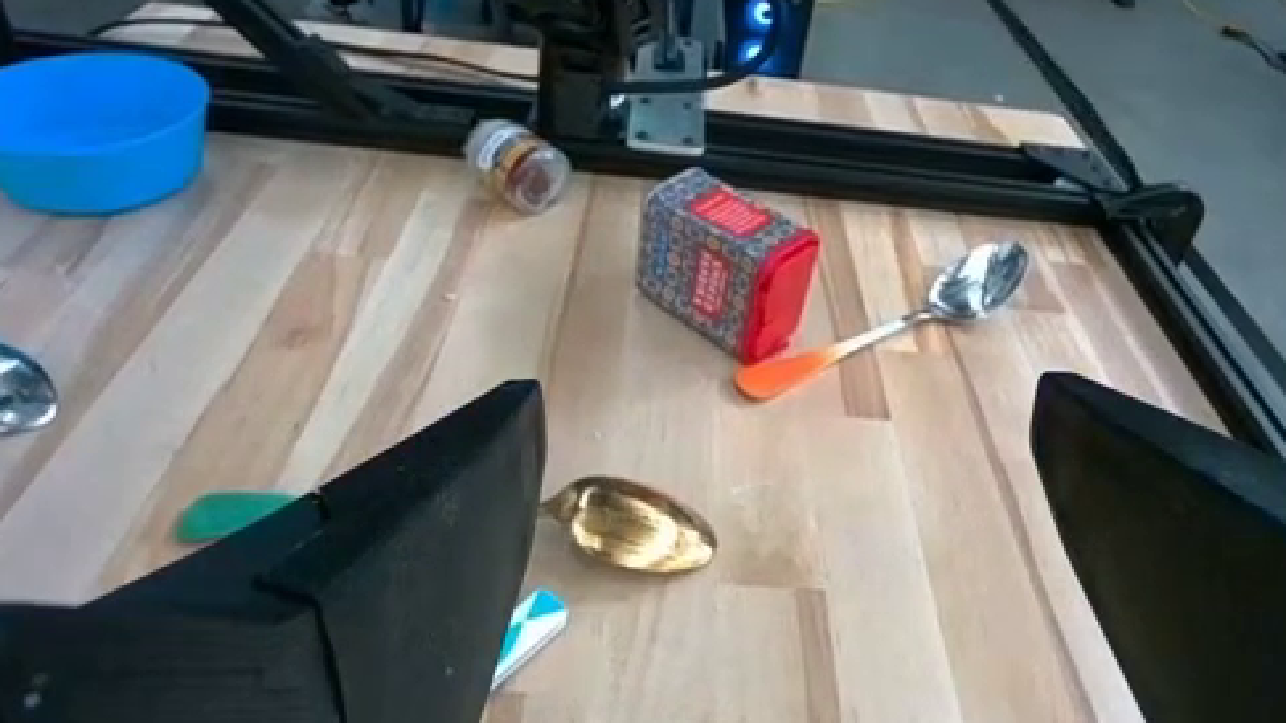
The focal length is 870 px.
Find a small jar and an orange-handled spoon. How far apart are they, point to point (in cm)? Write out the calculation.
Small jar: at (525, 168), depth: about 50.4 cm
Orange-handled spoon: at (977, 284), depth: about 48.5 cm
Offset across the image: about 26.7 cm
Depth offset = 50.4 - 48.5 = 1.9 cm
Total distance = sqrt(offset across the image^2 + depth offset^2) = sqrt(26.7^2 + 1.9^2) = 26.8 cm
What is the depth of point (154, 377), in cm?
37.7
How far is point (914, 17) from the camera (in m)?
3.653
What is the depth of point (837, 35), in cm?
335.0
